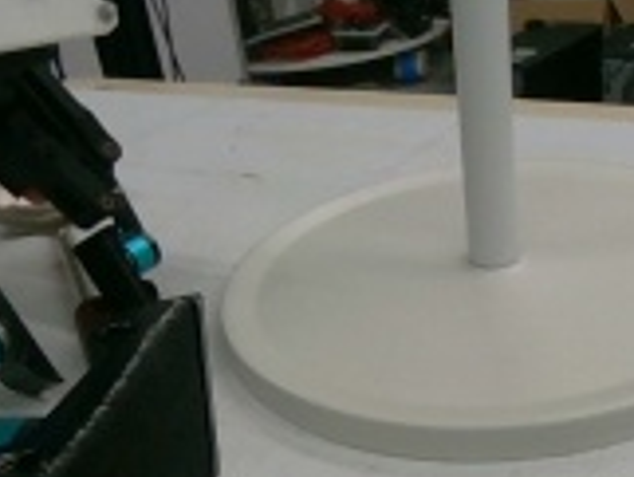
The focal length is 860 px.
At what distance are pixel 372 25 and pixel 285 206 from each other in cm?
263.6

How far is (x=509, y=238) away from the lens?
12.26 inches

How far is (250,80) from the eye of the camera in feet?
9.24

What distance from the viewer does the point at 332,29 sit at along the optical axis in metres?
2.98

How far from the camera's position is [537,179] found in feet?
1.27

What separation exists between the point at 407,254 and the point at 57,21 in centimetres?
14.7

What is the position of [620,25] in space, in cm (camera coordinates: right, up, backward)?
(87.8, 61.3, -244.1)

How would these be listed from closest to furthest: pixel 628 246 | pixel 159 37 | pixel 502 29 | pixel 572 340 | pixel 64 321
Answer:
pixel 572 340 < pixel 502 29 < pixel 628 246 < pixel 64 321 < pixel 159 37

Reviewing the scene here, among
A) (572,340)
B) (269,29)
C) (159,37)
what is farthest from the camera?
(269,29)

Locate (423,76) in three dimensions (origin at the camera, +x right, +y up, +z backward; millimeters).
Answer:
(359, 528, -2860)

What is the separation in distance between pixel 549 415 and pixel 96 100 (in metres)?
0.55

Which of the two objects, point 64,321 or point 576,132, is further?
point 576,132

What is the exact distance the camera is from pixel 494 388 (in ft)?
0.81

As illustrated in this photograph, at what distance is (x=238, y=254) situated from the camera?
0.39 metres

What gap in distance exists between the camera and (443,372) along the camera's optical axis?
0.26 m

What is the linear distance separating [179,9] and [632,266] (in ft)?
7.43

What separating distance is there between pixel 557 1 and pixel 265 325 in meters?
2.37

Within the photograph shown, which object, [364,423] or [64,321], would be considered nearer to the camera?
[364,423]

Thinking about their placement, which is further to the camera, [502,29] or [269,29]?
[269,29]

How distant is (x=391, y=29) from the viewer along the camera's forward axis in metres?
2.96

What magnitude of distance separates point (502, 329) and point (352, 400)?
0.188 feet

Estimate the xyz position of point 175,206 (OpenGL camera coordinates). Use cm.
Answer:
(-7.2, 1.5, -46.0)

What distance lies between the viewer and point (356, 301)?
12.21 inches
